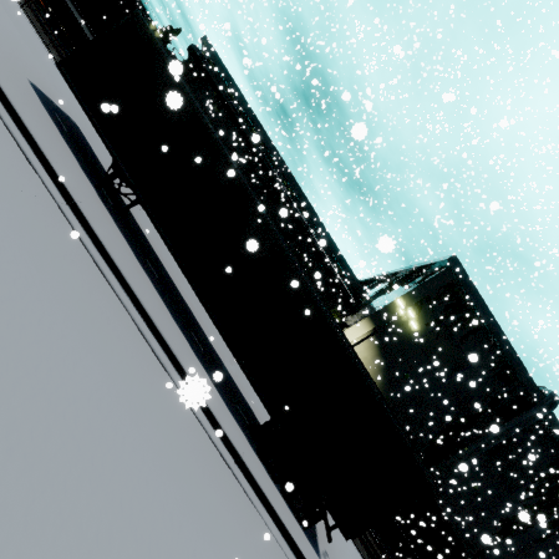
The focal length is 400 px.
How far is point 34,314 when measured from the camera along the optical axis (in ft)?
17.1

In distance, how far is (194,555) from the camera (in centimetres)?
529

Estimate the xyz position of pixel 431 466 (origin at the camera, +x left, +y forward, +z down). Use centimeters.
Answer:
(-1108, 2869, 1378)

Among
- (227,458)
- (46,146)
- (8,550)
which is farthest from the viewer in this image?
(46,146)

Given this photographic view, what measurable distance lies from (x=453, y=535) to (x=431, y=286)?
1931 centimetres

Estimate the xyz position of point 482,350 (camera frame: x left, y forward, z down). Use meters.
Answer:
(-15.41, 30.74, 5.55)

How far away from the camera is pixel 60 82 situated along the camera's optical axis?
16644 millimetres

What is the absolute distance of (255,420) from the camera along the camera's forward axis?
12714 millimetres

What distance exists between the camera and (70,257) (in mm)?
7455

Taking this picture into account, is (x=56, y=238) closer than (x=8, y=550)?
No

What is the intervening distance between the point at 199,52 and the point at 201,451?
41.9 m

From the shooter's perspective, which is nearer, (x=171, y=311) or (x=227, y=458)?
(x=227, y=458)

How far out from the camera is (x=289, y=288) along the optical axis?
10.7 m

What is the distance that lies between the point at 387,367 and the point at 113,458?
2806 centimetres

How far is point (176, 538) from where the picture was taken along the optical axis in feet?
16.8

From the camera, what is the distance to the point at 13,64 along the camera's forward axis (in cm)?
1083

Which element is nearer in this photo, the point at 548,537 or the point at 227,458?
the point at 227,458

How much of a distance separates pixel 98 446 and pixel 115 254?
5263 mm

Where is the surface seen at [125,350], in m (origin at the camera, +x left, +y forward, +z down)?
(2.89, 7.23, 1.35)

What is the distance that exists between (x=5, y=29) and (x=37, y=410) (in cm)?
1346

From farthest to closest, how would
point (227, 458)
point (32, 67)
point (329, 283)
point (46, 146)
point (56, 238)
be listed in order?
point (329, 283), point (32, 67), point (46, 146), point (227, 458), point (56, 238)

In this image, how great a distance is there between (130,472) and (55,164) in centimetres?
710

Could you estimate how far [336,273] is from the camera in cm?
3941
